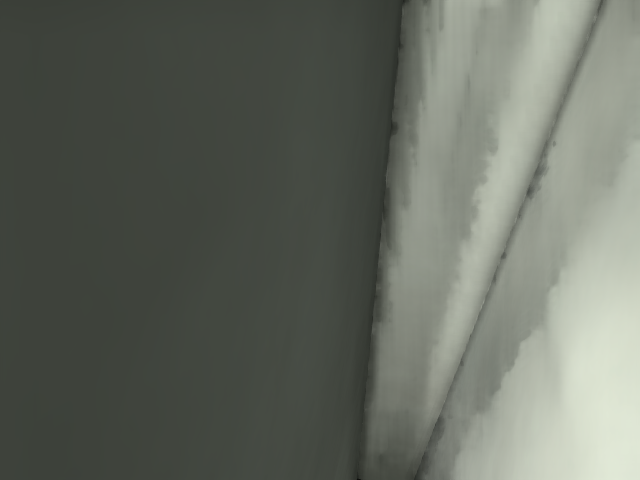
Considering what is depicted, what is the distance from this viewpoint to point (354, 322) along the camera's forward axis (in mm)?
824

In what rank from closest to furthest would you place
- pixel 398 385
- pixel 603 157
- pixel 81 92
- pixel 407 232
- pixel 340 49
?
pixel 81 92, pixel 340 49, pixel 603 157, pixel 407 232, pixel 398 385

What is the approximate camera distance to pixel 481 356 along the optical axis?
3.107 ft

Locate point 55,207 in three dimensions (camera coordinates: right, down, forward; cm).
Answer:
(-6.1, -0.8, 11.6)

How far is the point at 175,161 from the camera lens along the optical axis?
0.540 feet

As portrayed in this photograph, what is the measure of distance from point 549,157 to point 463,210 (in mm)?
204

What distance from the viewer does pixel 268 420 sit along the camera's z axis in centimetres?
36.3

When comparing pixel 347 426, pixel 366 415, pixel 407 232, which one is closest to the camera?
pixel 407 232

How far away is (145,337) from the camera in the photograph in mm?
167

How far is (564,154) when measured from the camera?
2.028 feet

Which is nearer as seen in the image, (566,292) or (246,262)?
(246,262)

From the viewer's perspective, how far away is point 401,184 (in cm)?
87.5

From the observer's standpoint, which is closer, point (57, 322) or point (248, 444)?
point (57, 322)

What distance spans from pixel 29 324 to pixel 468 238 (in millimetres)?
883

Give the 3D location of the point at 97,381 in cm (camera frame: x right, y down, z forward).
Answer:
(-6.5, 4.1, 14.5)

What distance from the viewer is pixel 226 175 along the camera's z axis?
20.7cm

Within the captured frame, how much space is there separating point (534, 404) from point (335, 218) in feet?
0.980

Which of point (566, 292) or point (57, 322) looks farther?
point (566, 292)

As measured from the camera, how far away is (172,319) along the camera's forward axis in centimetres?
18.4

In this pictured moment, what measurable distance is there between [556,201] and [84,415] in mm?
598

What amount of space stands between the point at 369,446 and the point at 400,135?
144.3cm

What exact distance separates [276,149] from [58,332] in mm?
161

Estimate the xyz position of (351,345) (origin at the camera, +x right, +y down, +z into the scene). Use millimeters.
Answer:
(54, 179, 848)
